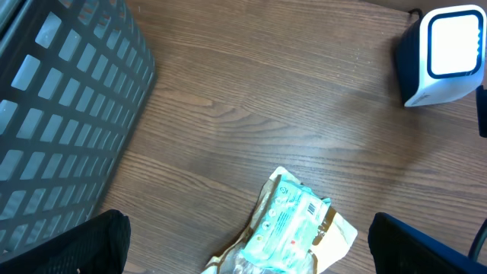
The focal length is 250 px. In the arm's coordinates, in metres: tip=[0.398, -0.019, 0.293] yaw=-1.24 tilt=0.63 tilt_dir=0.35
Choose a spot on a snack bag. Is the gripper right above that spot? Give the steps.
Snack bag: at (297, 237)
Going straight down, the gripper lands at: (246, 192)
Gap right in the picture ≈ 0.068 m
Gap up in the picture ≈ -0.057 m
Picture right, in the arm's axes = (cos(yaw), sin(yaw)) = (cos(-1.24), sin(-1.24)) = (0.325, -0.946)
Picture up, in the arm's axes = (-sin(yaw), cos(yaw)) = (0.946, 0.325)
Move = gap right × picture right + gap up × picture up = 0.068 × (0.325, -0.946) + (-0.057) × (0.946, 0.325) = (-0.032, -0.083) m
Goal = tip + move = (0.398, -0.019) + (-0.032, -0.083) = (0.366, -0.102) m
Distance to move = √((-0.032)² + (-0.083)²) = 0.089 m
Lined up (within 0.02 m)? 0.089 ≥ 0.02, so no
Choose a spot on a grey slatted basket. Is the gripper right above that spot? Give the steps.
Grey slatted basket: at (78, 77)
Going straight down, the gripper lands at: (246, 192)
Gap right in the picture ≈ -0.159 m
Gap up in the picture ≈ 0.112 m
Picture right, in the arm's axes = (cos(yaw), sin(yaw)) = (cos(-1.24), sin(-1.24)) = (0.325, -0.946)
Picture up, in the arm's axes = (-sin(yaw), cos(yaw)) = (0.946, 0.325)
Move = gap right × picture right + gap up × picture up = -0.159 × (0.325, -0.946) + 0.112 × (0.946, 0.325) = (0.054, 0.187) m
Goal = tip + move = (0.398, -0.019) + (0.054, 0.187) = (0.452, 0.168) m
Distance to move = √(0.054² + 0.187²) = 0.195 m
Lined up (within 0.02 m)? 0.195 ≥ 0.02, so no
